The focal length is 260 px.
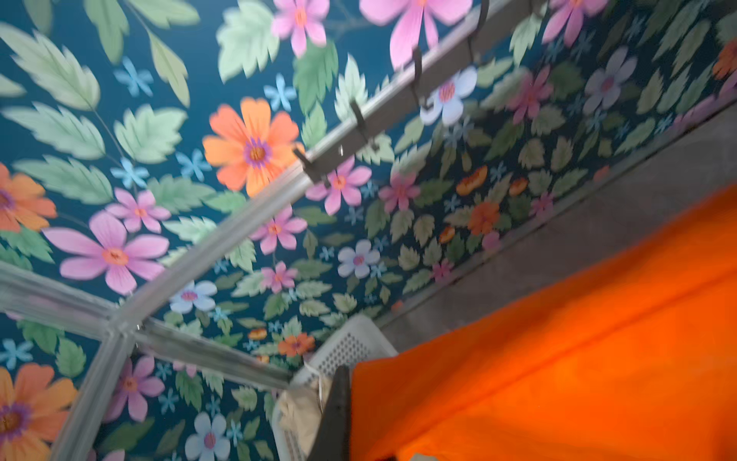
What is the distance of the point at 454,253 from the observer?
569mm

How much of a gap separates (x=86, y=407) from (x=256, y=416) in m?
0.322

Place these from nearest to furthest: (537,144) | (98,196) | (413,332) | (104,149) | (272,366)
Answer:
1. (104,149)
2. (98,196)
3. (537,144)
4. (413,332)
5. (272,366)

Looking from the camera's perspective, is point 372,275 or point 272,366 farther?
point 272,366

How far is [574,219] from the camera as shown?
50.3cm

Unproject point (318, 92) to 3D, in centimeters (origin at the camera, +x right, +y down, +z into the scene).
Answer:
(-4.2, -15.8, 30.8)

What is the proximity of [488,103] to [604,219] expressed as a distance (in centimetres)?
32.2

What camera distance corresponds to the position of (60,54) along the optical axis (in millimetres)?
229

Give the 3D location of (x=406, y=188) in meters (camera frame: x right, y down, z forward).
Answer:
(0.089, -0.071, 0.436)

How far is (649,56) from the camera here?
1.348 ft

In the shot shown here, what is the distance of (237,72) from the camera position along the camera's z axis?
27.3 cm

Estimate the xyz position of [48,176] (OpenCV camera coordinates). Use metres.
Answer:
(-0.334, -0.059, 0.281)

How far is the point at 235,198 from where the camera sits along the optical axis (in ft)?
1.169

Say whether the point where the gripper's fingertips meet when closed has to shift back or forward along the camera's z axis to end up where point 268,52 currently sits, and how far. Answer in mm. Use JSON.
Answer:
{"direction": "forward", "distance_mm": 177}

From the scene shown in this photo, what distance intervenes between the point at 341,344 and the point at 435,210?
1.021ft

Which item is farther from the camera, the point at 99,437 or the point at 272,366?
the point at 272,366

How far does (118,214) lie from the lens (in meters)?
0.325

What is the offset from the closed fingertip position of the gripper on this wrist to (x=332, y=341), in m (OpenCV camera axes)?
(-0.042, 0.153, 0.426)

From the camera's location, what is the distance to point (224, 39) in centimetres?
25.5

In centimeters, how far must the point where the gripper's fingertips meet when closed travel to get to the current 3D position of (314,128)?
30.1

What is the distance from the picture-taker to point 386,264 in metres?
0.533

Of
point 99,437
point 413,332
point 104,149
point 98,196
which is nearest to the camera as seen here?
point 104,149

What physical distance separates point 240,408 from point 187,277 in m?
0.332

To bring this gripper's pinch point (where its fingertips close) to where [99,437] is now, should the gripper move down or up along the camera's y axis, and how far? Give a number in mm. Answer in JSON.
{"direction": "down", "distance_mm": 208}

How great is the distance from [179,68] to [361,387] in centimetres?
32.0

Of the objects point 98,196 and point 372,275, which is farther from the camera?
point 372,275

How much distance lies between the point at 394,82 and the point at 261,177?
0.205 metres
